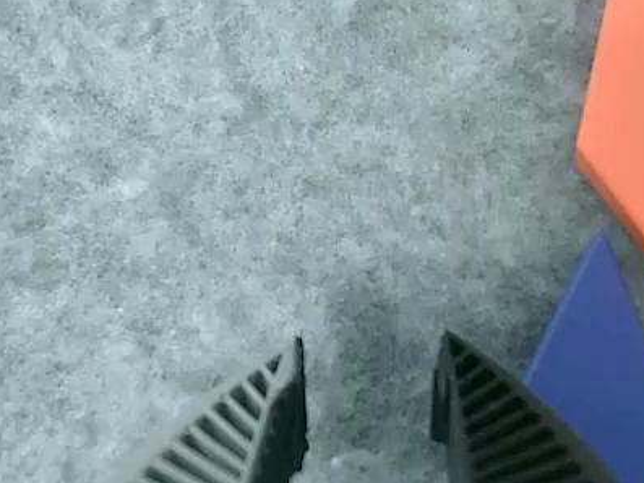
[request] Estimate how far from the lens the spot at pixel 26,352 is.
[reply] roughly 19cm
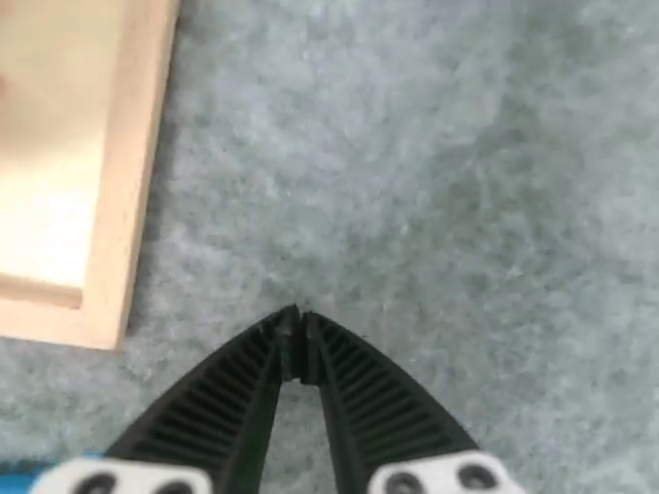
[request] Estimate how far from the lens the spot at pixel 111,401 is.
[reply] roughly 12cm
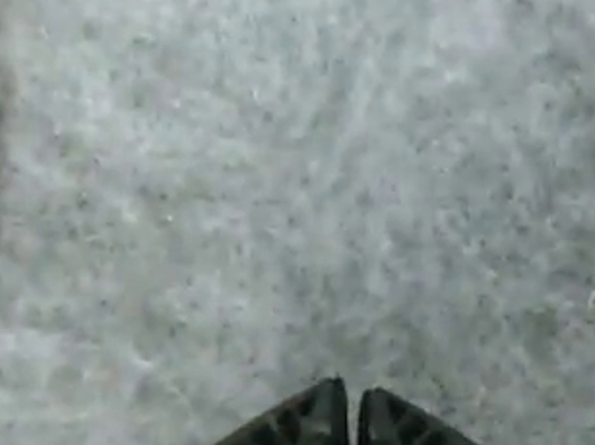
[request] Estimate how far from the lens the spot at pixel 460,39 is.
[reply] roughly 13cm
